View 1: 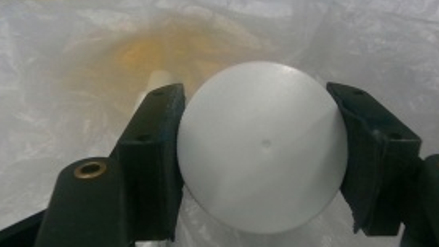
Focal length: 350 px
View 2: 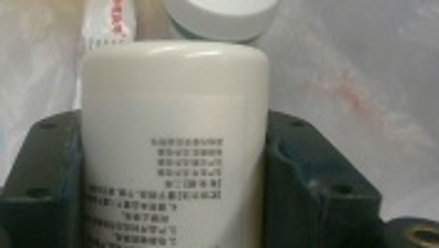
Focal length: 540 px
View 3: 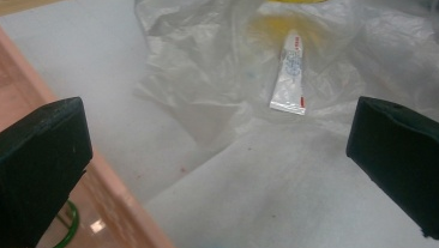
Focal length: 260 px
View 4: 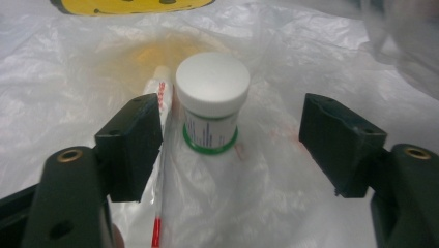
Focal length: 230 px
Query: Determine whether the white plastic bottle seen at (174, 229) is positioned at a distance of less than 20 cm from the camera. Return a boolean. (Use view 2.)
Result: true
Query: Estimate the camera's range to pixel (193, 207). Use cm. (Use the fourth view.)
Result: The depth is 12.8 cm.
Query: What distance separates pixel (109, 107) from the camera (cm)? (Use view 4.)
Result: That's 16.3 cm.
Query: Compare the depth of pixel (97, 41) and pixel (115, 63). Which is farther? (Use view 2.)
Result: Pixel (97, 41), it's more distant.
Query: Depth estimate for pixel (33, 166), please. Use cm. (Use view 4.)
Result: It's 13.3 cm away.
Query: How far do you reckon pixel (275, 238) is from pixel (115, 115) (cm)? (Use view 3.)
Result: The distance is about 16.6 cm.
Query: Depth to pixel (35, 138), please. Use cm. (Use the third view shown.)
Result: Somewhere near 5.9 cm.
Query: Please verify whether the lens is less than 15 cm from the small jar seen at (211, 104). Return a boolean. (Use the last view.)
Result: true
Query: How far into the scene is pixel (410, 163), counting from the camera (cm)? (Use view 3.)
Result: Estimated at 6.8 cm.
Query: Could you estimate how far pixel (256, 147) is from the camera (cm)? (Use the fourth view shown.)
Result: Roughly 15.4 cm from the viewpoint.
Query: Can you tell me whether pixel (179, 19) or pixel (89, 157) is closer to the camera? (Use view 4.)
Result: The nearer one is pixel (89, 157).
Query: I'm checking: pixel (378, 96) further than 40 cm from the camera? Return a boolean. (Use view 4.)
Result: false
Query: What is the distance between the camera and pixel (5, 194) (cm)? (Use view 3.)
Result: About 5.1 cm.
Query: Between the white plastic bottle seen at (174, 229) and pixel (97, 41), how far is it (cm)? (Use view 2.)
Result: About 15.1 cm.
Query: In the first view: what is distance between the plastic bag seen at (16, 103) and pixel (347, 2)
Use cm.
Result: They're about 21.5 cm apart.
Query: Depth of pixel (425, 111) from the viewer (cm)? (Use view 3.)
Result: 28.2 cm, roughly.
